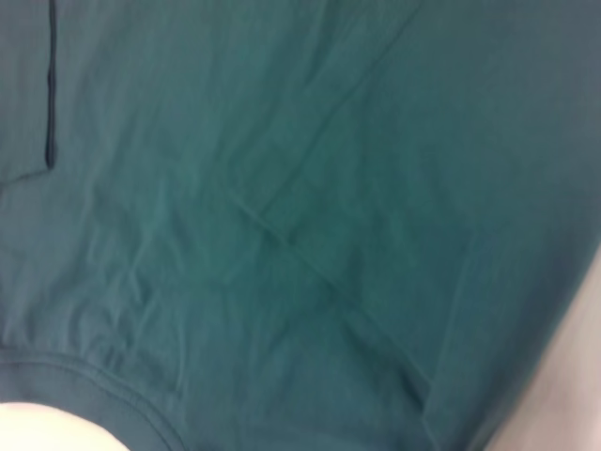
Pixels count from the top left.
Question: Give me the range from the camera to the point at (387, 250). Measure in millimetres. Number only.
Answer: 229

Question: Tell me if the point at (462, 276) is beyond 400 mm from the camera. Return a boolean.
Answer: False

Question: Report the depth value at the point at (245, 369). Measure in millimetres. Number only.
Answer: 252

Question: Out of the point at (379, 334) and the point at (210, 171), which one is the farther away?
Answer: point at (210, 171)

